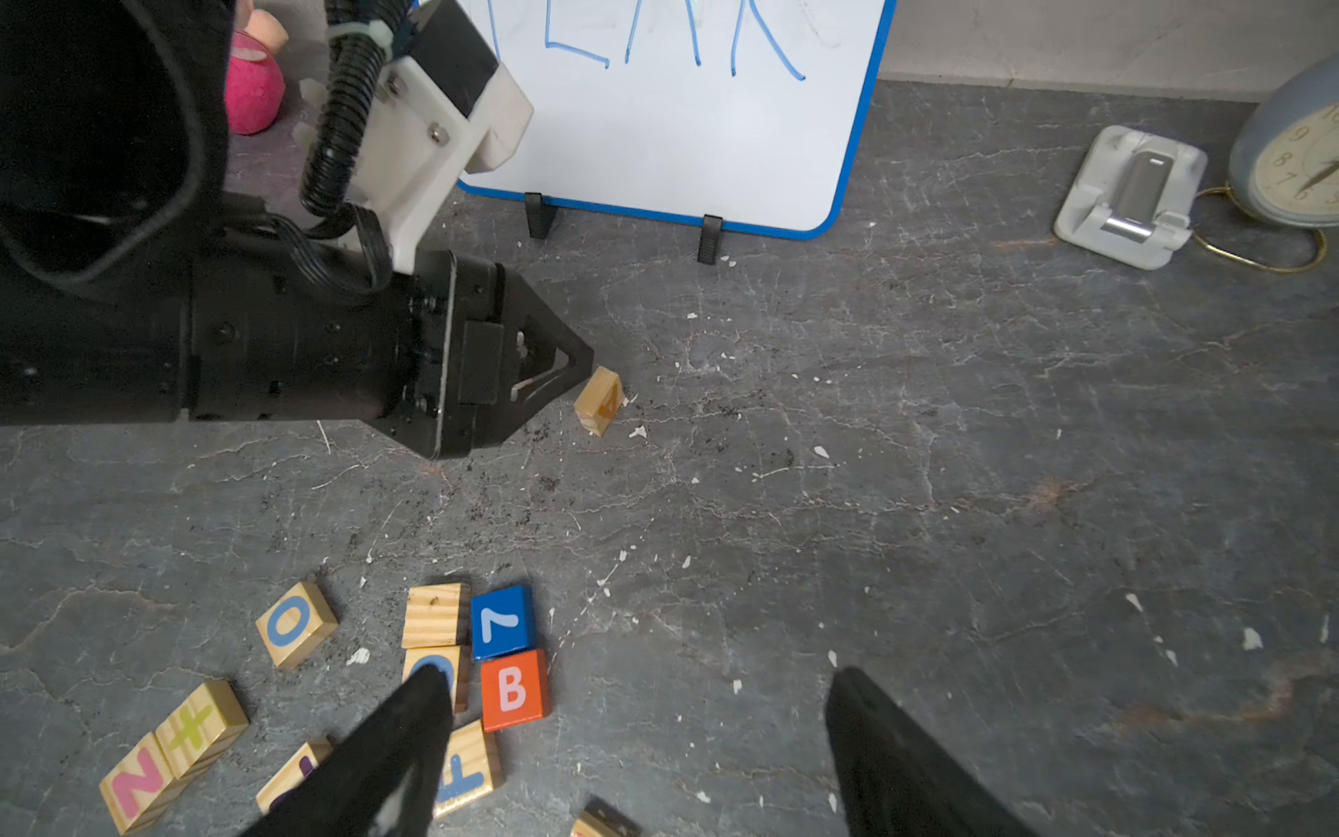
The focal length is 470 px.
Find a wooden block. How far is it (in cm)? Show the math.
Position in the image: (295, 623)
Opposite edges: (275, 604), (316, 646)
Size in pixels = sqrt((316 - 275)^2 + (646 - 604)^2) = 59 px
Physical size: about 3.3 cm
Distance = focal length * physical size / size in pixels = 470 * 3.3 / 59 = 26.3 cm
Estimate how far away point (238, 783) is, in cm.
24.3
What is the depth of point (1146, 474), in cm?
25.9
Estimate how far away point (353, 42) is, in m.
0.138
